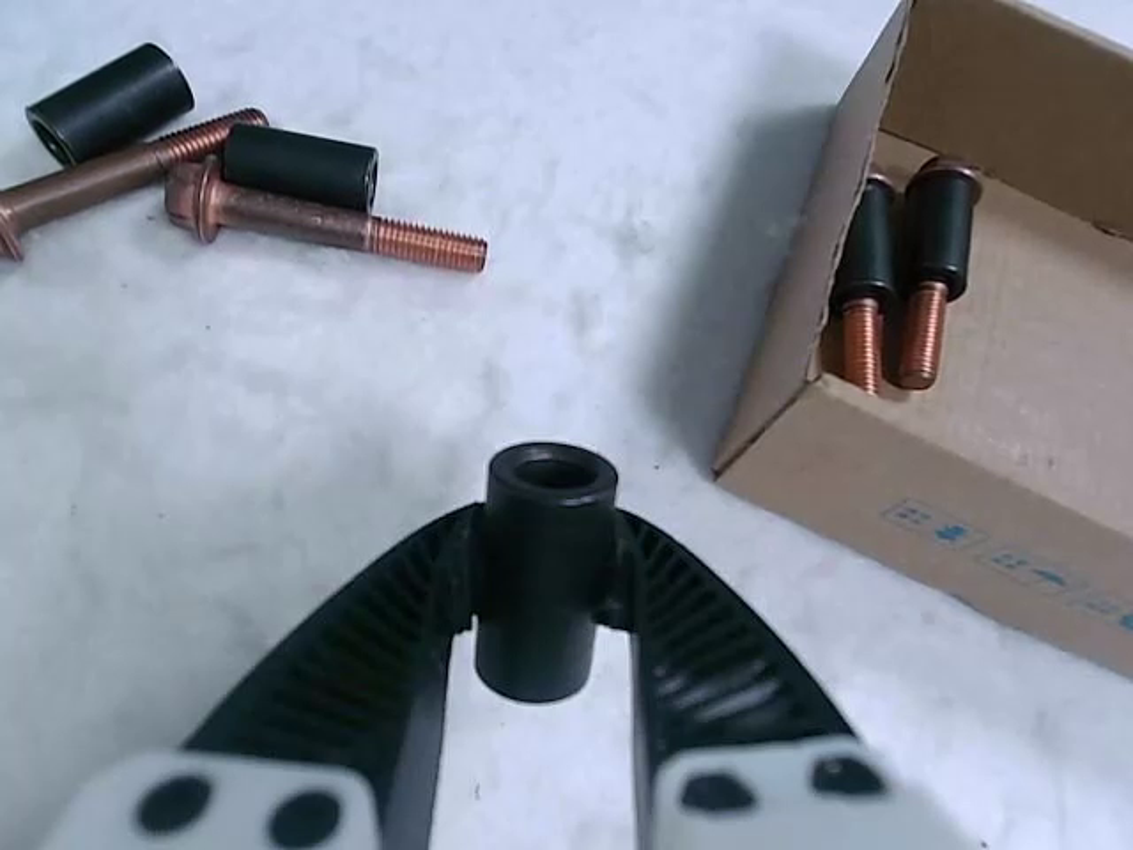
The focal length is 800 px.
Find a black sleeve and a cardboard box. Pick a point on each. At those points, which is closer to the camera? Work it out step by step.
Black sleeve: at (547, 594), depth ~ 11.9 cm
Cardboard box: at (923, 480), depth ~ 15.1 cm
Compare the depths: 11.9 < 15.1
Closer: black sleeve
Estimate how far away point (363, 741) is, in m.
0.082
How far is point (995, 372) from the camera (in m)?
0.224
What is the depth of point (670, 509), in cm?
18.6
